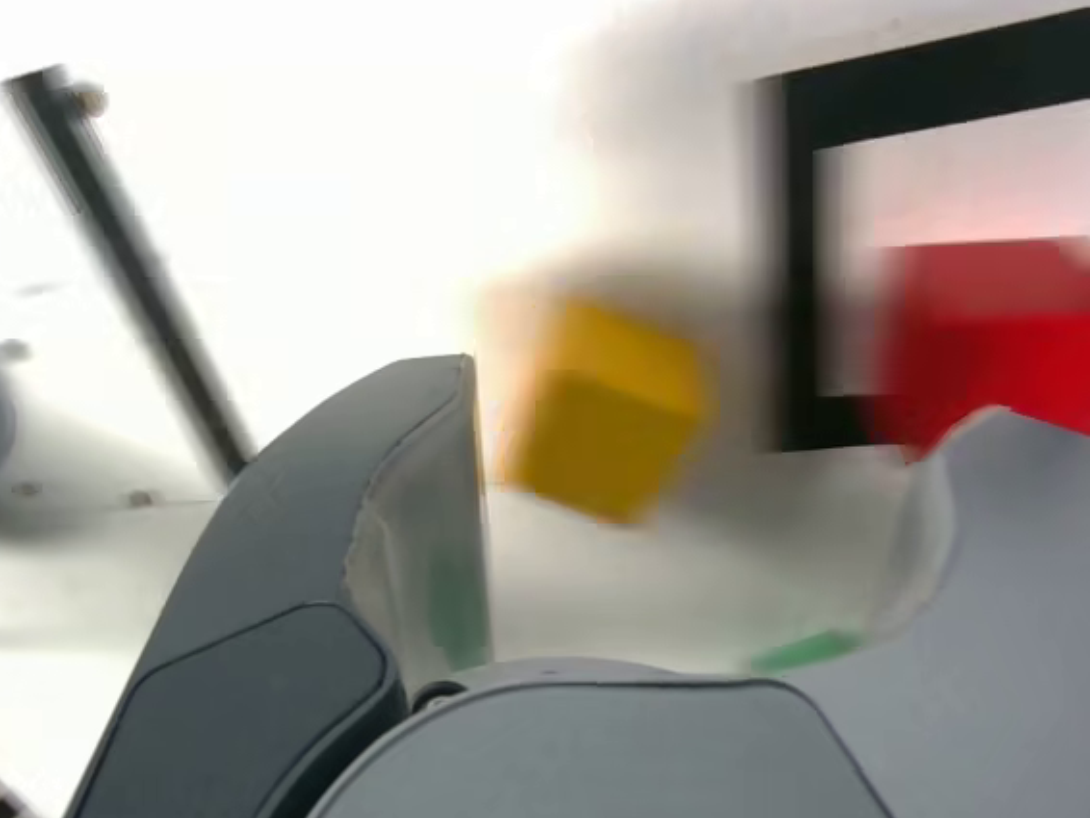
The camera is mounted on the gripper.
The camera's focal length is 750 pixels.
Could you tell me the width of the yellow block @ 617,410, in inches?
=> 1.5 inches
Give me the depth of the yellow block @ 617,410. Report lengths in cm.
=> 17.7 centimeters
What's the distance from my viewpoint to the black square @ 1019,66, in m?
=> 0.157 meters
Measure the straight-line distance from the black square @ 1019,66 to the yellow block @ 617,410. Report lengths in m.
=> 0.110 meters
